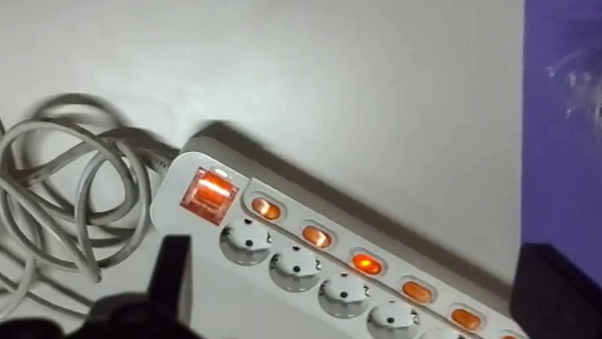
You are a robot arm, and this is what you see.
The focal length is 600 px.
How much is the distance from the spot at (316, 199) to the spot at (356, 291) (inches)? Leave out the unit.
3.1
How far is the spot at (356, 291) from where the picture was taken (inches)? Leave out the unit.
18.3
Is the spot at (585, 332) nearer the camera than the spot at (516, 236) is? Reply YES or NO.
YES
What's the depth of the spot at (583, 304) in this frame (inches)? Leave out the unit.
5.3
Length of the straight line joining the spot at (571, 166) and the spot at (516, 236) (inches)? Leave out the unit.
2.5
Estimate, in the real 3D scene, the distance from the spot at (585, 332) to the spot at (583, 304). Answer in inches. Leave out the unit.
0.2
Looking at this photo, what's the depth of the spot at (571, 166) (inches)? Leave out the unit.
17.5
So how far away from us is the spot at (316, 199) in this picture (inches)? Leave out the unit.
17.8
